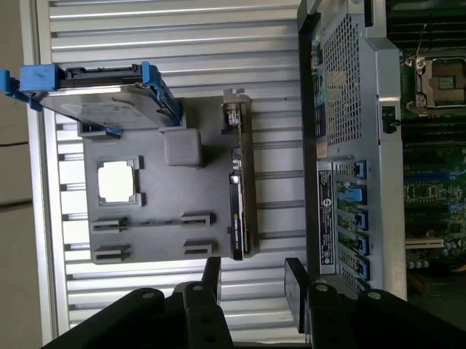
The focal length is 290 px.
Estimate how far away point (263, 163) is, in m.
0.375
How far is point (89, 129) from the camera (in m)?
0.338
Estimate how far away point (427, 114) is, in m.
0.350
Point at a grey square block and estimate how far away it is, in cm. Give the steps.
Pixel: (182, 143)
Endpoints: (181, 130), (183, 165)
Span in pixels = √((183 − 181)² + (165 − 130)²) = 35 px
Actual span ≈ 2.8 cm
Distance = focal length × actual span / span in pixels = 290 × 2.8 / 35 = 23.2 cm
